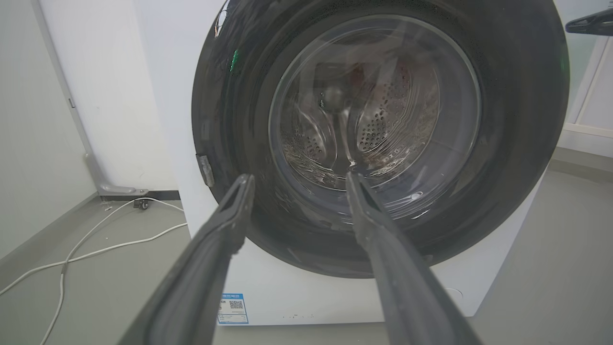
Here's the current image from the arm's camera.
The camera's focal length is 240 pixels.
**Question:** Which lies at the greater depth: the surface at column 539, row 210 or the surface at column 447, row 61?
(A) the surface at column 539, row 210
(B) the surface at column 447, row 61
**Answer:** (A) the surface at column 539, row 210

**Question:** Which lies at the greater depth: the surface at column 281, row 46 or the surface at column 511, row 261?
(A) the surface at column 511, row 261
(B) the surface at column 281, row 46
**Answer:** (A) the surface at column 511, row 261

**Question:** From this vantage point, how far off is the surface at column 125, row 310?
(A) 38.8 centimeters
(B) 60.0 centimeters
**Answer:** (B) 60.0 centimeters

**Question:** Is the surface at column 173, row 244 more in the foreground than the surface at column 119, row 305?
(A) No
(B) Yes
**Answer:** (A) No

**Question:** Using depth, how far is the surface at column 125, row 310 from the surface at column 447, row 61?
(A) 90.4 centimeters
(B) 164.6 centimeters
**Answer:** (A) 90.4 centimeters

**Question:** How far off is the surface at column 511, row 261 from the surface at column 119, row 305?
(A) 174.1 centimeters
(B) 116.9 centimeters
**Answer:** (B) 116.9 centimeters

